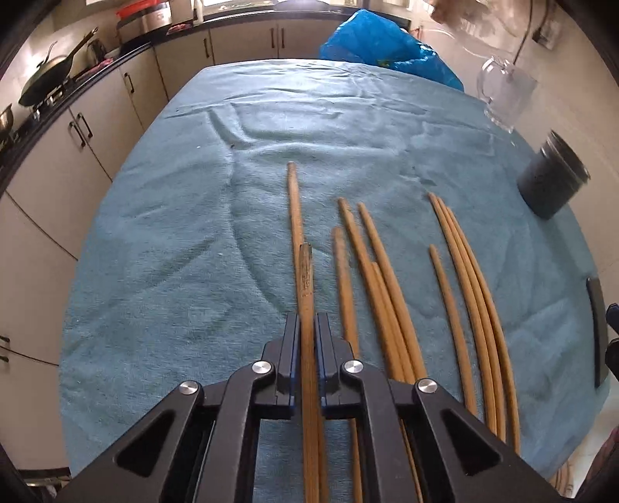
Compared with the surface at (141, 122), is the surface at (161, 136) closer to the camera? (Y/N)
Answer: Y
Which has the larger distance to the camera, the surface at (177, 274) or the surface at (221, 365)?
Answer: the surface at (177, 274)
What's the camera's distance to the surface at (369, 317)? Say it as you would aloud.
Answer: thirteen centimetres
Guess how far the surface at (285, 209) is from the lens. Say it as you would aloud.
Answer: seventeen centimetres
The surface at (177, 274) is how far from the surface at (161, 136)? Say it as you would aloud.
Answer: nineteen centimetres
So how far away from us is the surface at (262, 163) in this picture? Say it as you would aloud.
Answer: nineteen centimetres
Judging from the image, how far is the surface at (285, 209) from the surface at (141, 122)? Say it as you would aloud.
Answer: one hundred thirty-one centimetres
